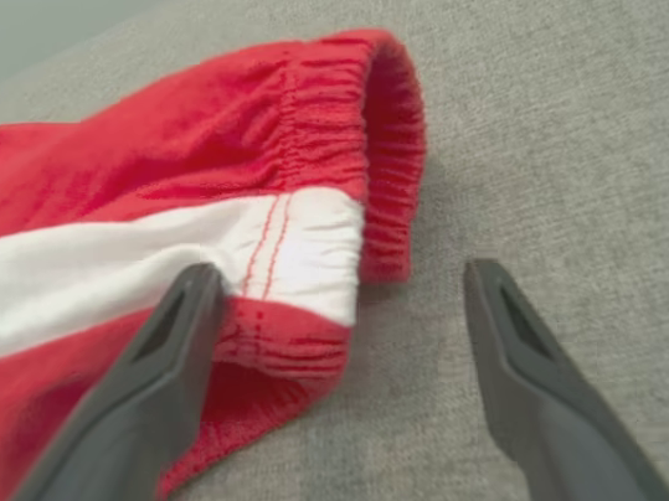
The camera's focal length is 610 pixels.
Question: i need the depth for the spot at (381, 148)
(Unit: inches)
Answer: 5.1

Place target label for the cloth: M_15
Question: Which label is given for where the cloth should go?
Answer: The cloth should go to the place labelled M_15.

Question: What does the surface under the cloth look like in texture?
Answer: It has a fine, woven-looking, speckled grey texture.

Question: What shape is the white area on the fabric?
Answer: A long band or stripe

Question: What is the Euclidean distance between the surface at (655, 270) and the spot at (381, 148) in inches?
Answer: 2.3

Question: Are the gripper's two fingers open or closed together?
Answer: The two fingers are open, with a gap between them.

